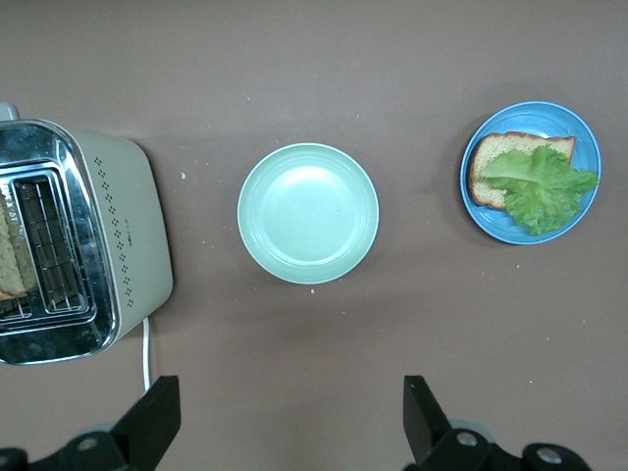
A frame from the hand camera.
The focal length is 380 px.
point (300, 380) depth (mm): 598
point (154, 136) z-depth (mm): 539
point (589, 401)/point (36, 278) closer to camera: point (36, 278)
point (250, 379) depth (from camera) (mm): 597
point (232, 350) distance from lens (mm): 590
